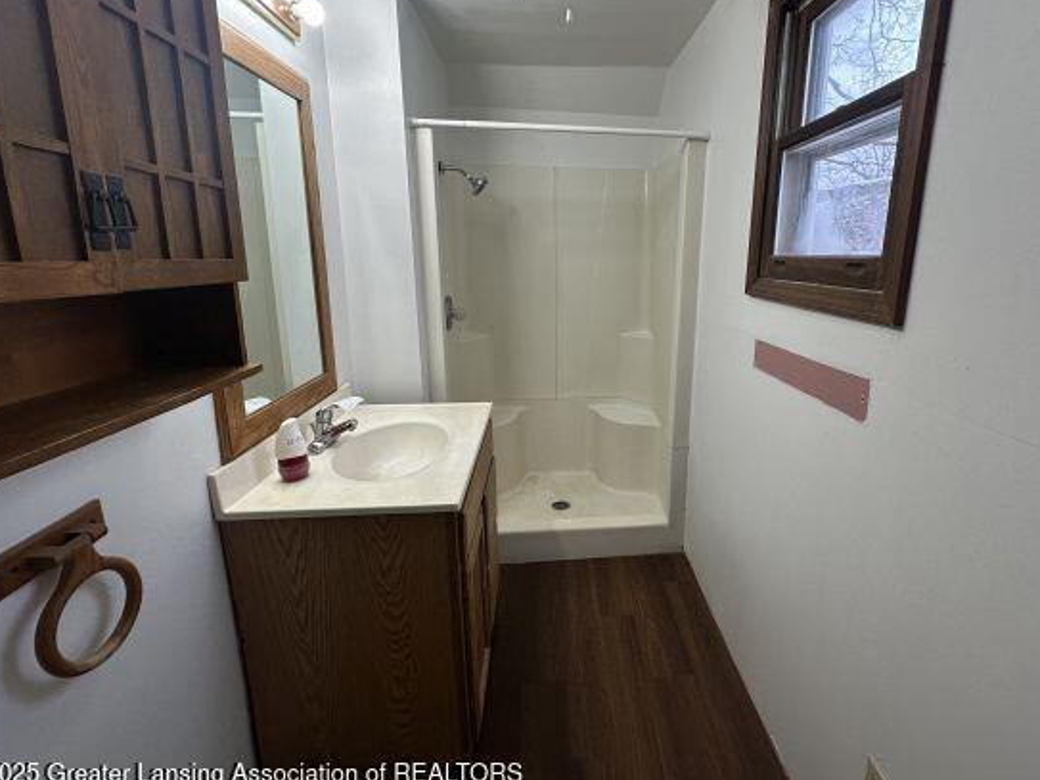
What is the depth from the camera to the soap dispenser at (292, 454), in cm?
112.9
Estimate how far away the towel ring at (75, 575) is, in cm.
64.0
